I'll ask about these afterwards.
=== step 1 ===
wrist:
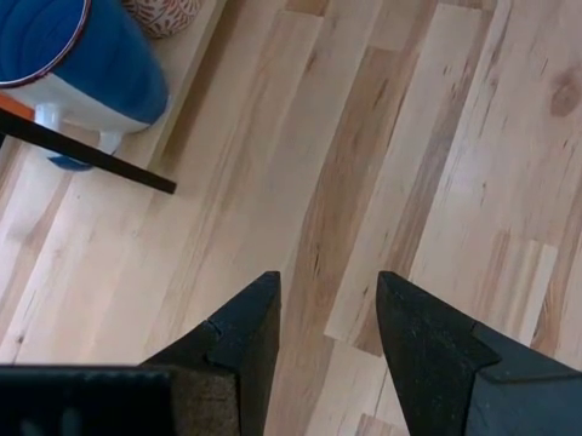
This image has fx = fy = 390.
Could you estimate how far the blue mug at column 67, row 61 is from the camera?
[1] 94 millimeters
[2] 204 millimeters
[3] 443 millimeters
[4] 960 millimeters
[2] 204 millimeters
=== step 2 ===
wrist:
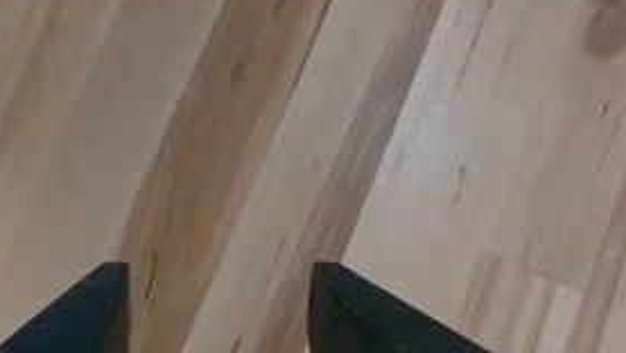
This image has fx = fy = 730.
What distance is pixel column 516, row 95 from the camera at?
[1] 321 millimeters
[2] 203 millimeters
[1] 321 millimeters
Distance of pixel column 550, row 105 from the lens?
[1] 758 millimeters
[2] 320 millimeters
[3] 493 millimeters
[2] 320 millimeters
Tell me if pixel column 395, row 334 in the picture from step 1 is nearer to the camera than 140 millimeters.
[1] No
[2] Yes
[2] Yes
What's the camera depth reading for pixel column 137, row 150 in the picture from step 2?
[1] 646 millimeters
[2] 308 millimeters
[2] 308 millimeters
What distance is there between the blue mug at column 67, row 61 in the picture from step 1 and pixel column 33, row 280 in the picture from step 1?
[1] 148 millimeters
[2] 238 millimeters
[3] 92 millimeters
[2] 238 millimeters
